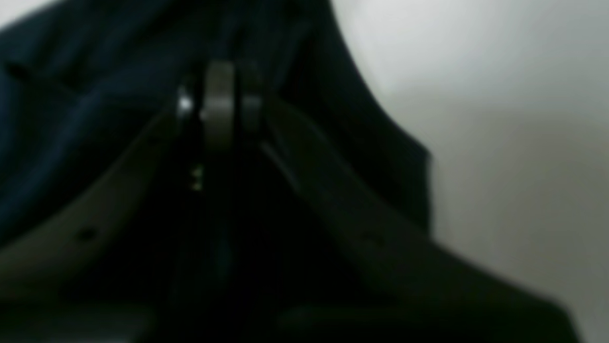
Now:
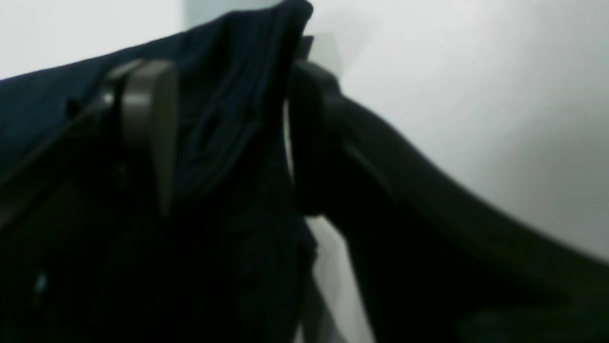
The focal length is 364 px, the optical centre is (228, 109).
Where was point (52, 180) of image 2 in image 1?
on the gripper
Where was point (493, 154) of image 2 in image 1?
[445, 87]
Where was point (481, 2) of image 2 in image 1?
out of view
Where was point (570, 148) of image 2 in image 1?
[532, 74]
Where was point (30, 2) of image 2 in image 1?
out of view
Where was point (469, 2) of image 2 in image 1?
out of view
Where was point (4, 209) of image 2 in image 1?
on the gripper
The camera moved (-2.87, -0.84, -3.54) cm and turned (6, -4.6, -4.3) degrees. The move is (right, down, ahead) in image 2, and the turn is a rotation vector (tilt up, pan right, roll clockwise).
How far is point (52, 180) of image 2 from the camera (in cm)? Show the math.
In image 1: it moves with the camera, so can't triangulate
Depth ≈ 6.8 cm
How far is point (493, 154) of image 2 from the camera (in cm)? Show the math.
In image 1: (445, 87)
Lens distortion: small
With the camera's turn undone = (445, 87) rotated by (-6, 4.6, 4.3) degrees = (487, 143)
Parallax in y = 143 - 154 = -11 px
Pixels from centre = 143 - 109 = 34 px
Depth = (focal length · move down - pixels from centre · move ahead) / parallax = (364 · (-0.84) - 34 · (-3.54)) / (-11) = (-305.76 - (-120.36)) / (-11) = -185.4 / (-11) = 16.9 cm
